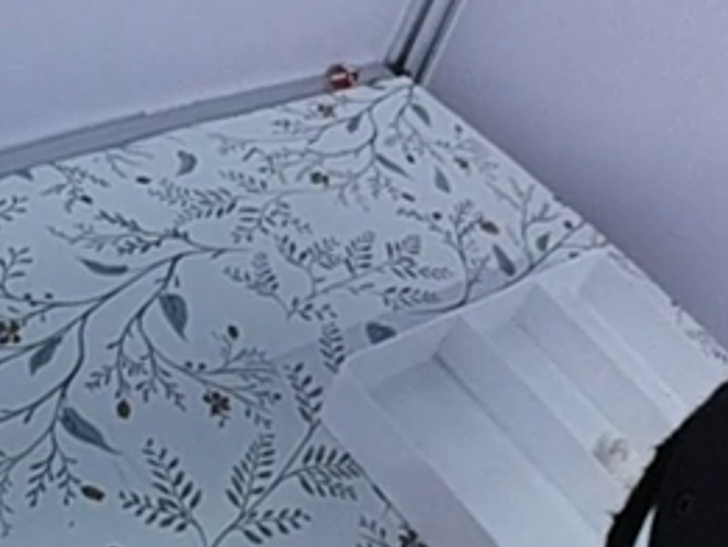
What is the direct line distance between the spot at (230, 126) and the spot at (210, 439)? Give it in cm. Roughly 26.8cm.
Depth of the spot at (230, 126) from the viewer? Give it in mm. The camera is 631mm from the spot at (230, 126).
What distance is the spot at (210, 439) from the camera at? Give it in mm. About 428mm.
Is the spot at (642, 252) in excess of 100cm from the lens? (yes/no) no
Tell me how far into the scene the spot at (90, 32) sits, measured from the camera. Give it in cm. The spot at (90, 32) sits about 54.5cm away.
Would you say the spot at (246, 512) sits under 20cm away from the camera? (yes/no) no
